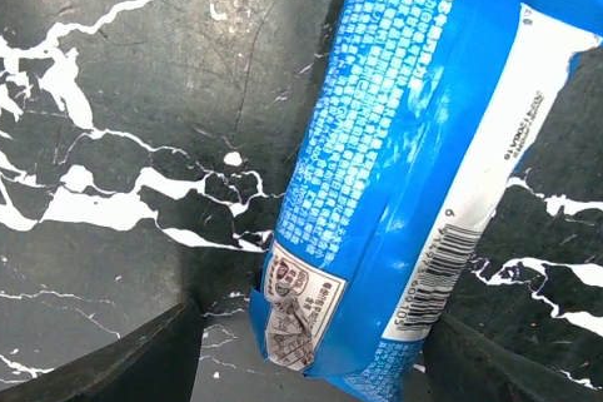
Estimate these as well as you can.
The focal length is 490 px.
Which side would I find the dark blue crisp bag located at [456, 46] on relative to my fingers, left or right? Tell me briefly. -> Right, I think.
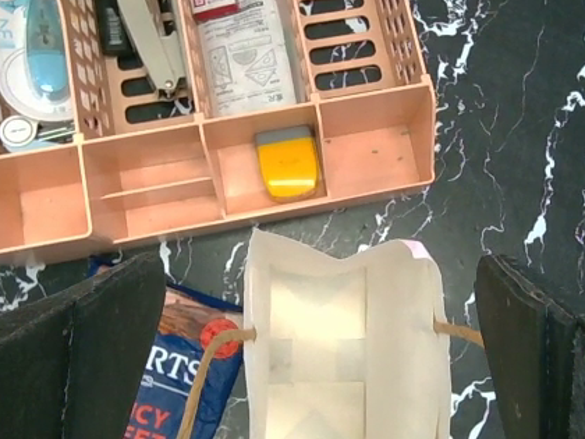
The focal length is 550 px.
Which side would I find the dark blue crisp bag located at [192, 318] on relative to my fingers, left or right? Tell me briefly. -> Left, I think.
